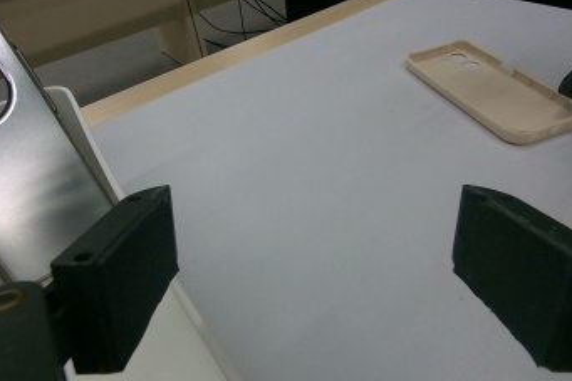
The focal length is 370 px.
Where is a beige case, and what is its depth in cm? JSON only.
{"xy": [520, 108], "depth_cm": 32.9}
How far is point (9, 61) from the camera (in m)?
0.228
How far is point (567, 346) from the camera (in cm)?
6.8
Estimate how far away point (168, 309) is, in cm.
21.8
